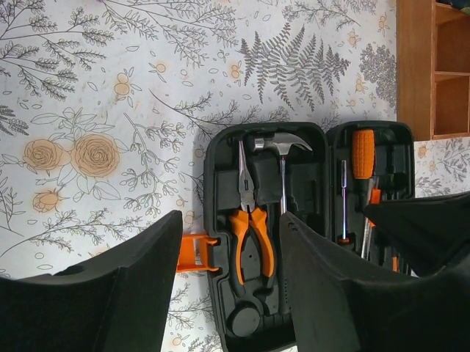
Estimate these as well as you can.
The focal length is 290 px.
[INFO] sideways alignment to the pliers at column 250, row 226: 1.8 cm right
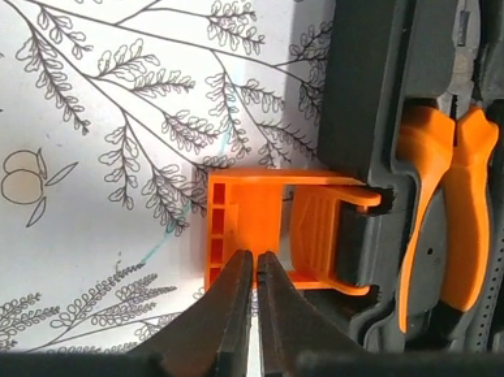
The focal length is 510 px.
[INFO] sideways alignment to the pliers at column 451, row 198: 7.0 cm right
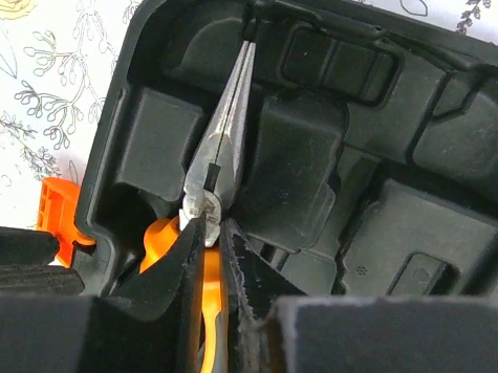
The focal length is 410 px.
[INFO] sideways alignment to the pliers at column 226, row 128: 0.5 cm right
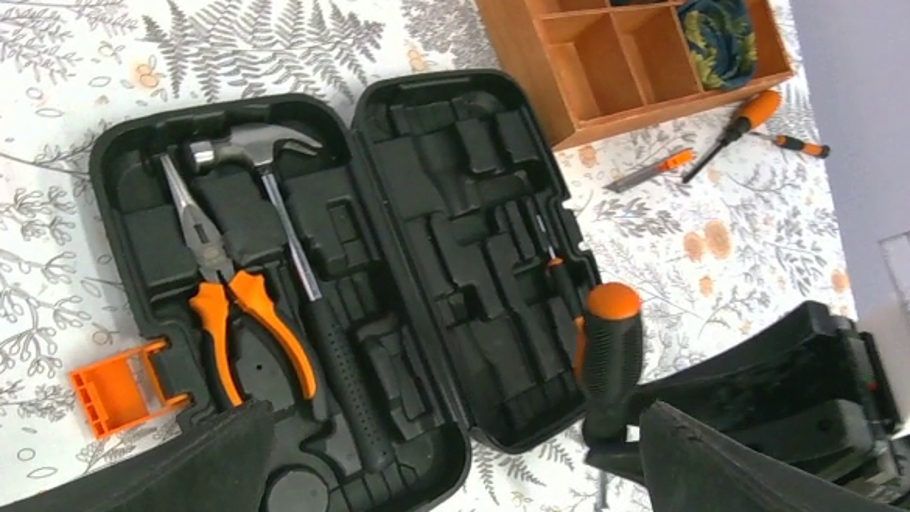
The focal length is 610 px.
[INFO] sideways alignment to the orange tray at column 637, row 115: 13.9 cm right
